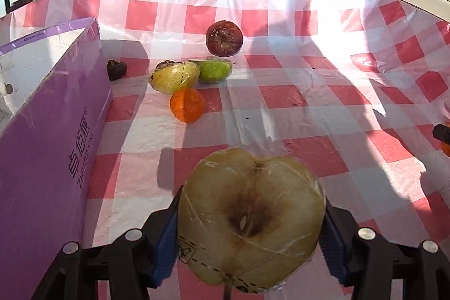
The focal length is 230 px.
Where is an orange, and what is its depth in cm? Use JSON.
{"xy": [186, 104], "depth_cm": 23.9}
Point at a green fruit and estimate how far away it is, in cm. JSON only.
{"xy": [215, 70], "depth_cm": 30.0}
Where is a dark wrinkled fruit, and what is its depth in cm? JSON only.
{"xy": [224, 36], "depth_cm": 35.9}
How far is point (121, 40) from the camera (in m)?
0.342
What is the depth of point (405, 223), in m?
0.173
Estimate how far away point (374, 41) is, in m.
0.433
